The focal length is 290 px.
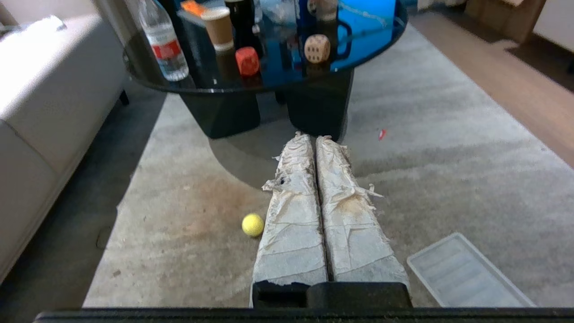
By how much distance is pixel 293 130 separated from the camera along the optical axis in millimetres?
1217

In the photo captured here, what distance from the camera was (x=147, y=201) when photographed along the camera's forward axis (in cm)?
104.0

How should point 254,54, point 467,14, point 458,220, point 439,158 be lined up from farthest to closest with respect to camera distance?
1. point 467,14
2. point 439,158
3. point 458,220
4. point 254,54

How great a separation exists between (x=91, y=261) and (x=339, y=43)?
0.980 metres

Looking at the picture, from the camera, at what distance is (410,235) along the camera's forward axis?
2.698 feet

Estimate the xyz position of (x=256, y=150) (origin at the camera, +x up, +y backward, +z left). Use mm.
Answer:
(60, -1163, 124)

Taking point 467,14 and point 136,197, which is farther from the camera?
point 467,14

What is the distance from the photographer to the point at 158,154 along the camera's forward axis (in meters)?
1.225

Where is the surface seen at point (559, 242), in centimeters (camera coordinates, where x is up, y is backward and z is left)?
(-19.9, -75.9, -71.5)

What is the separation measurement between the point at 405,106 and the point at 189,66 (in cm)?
90.9

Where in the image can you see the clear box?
(467, 274)

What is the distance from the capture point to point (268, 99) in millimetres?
1391

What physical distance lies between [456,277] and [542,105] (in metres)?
0.916

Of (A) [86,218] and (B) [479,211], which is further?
(A) [86,218]

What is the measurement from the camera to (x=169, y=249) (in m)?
0.889

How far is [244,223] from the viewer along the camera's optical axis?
86.6cm

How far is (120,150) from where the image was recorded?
4.186 ft

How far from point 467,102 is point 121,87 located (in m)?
1.553
